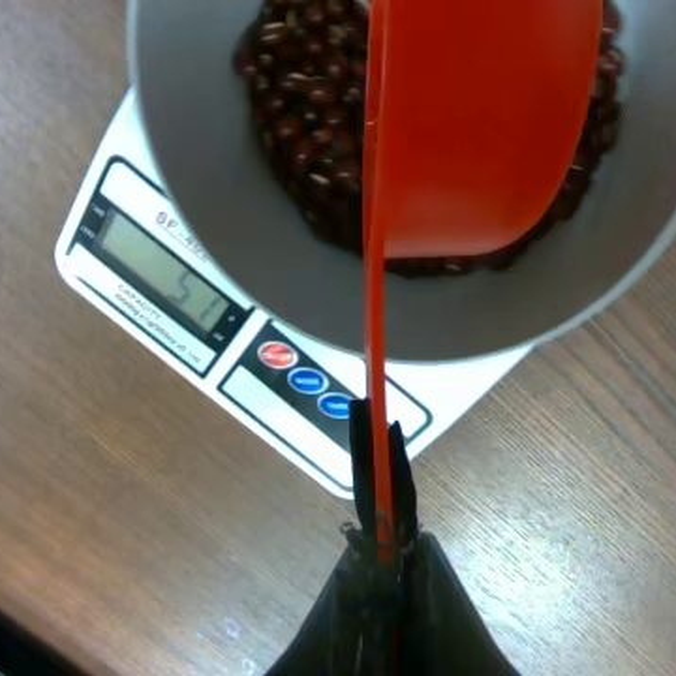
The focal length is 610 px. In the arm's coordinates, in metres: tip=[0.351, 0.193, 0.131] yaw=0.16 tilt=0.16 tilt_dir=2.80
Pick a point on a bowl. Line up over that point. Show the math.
Bowl: pixel (459, 318)
Going straight down, the gripper lands at: (458, 303)
Offset right in the image ≈ 0.004 m
Offset up in the image ≈ 0.018 m, ignoring height (the point only appears below the landing spot because of the viewpoint)
Image right, in the arm's axes = (cos(yaw), sin(yaw)) = (cos(0.16), sin(0.16)) = (0.987, 0.159)
Image up, in the arm's axes = (-sin(yaw), cos(yaw)) = (-0.159, 0.987)
Move = offset right · image right + offset up · image up = 0.004 · (0.987, 0.159) + 0.018 · (-0.159, 0.987) = (0.001, 0.018) m
Target = tip + move = (0.351, 0.193) + (0.001, 0.018) = (0.352, 0.211) m
Length of the move = √(0.001² + 0.018²) = 0.018 m
Already lined up (within 0.02 m)? 0.018 < 0.02, so yes
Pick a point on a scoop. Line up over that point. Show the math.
Scoop: pixel (479, 72)
Going straight down, the gripper lands at: (458, 303)
Offset right in the image ≈ 0.008 m
Offset up in the image ≈ 0.071 m
Image right, in the arm's axes = (cos(yaw), sin(yaw)) = (cos(0.16), sin(0.16)) = (0.987, 0.159)
Image up, in the arm's axes = (-sin(yaw), cos(yaw)) = (-0.159, 0.987)
Move = offset right · image right + offset up · image up = 0.008 · (0.987, 0.159) + 0.071 · (-0.159, 0.987) = (-0.003, 0.071) m
Target = tip + move = (0.351, 0.193) + (-0.003, 0.071) = (0.348, 0.264) m
Length of the move = √((-0.003)² + 0.071²) = 0.071 m
Already lined up (within 0.02 m)? 0.071 ≥ 0.02, so no
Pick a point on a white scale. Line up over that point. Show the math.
White scale: pixel (284, 382)
Going straight down, the gripper lands at: (458, 303)
Offset right in the image ≈ -0.062 m
Offset up in the image ≈ -0.029 m
Image right, in the arm's axes = (cos(yaw), sin(yaw)) = (cos(0.16), sin(0.16)) = (0.987, 0.159)
Image up, in the arm's axes = (-sin(yaw), cos(yaw)) = (-0.159, 0.987)
Move = offset right · image right + offset up · image up = -0.062 · (0.987, 0.159) + (-0.029) · (-0.159, 0.987) = (-0.057, -0.038) m
Target = tip + move = (0.351, 0.193) + (-0.057, -0.038) = (0.294, 0.155) m
Length of the move = √((-0.057)² + (-0.038)²) = 0.069 m
Already lined up (within 0.02 m)? 0.069 ≥ 0.02, so no
